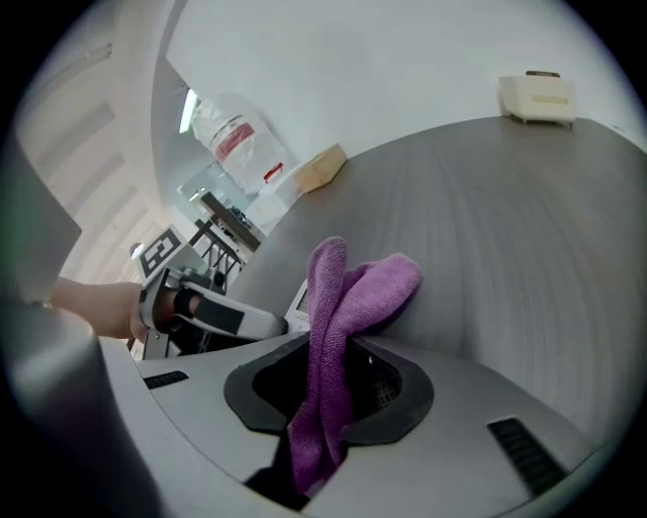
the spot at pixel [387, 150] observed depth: 41.2 cm
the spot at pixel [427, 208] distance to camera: 16.9 cm
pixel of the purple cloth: [344, 303]
